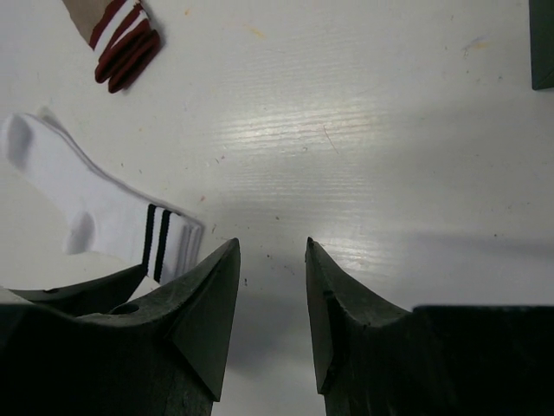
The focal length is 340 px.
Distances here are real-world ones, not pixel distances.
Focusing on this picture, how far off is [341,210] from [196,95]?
0.15 metres

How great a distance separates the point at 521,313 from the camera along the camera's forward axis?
0.04 metres

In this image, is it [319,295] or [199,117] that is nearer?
[319,295]

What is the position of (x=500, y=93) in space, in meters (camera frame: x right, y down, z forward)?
(0.118, -0.062, 0.184)

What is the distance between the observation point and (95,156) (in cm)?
35.2

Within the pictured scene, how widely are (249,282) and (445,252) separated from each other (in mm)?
150

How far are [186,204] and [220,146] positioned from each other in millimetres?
64

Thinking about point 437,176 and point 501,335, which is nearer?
point 501,335

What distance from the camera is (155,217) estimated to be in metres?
0.32

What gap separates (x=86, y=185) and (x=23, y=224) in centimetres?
15.3

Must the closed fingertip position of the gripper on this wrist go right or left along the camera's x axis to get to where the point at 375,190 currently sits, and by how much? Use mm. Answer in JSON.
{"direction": "right", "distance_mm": 65}

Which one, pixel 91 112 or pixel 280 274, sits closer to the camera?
pixel 280 274

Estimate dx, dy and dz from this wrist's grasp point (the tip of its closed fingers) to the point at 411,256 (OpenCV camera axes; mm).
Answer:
(87, 14, 68)

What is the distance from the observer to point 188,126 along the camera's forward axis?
0.946 feet

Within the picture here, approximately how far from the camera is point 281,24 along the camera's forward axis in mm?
237

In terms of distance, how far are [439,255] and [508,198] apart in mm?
50

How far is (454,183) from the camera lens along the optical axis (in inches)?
7.88

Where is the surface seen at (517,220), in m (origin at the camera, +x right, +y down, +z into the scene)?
(0.130, 0.008, 0.188)

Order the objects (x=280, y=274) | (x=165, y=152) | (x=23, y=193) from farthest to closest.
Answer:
(x=23, y=193), (x=165, y=152), (x=280, y=274)

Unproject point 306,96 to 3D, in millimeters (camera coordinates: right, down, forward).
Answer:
(16, -76, 236)

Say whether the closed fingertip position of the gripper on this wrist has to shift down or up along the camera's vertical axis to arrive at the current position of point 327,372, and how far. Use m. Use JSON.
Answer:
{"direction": "down", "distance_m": 0.021}

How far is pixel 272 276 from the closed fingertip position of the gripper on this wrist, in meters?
0.12

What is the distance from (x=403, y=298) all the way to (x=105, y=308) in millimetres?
223

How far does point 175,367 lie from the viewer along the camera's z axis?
6.7 centimetres

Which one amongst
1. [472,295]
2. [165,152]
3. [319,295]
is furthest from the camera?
[165,152]

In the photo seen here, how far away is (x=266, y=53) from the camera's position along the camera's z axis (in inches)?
9.68

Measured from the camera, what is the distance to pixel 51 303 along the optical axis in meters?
0.22
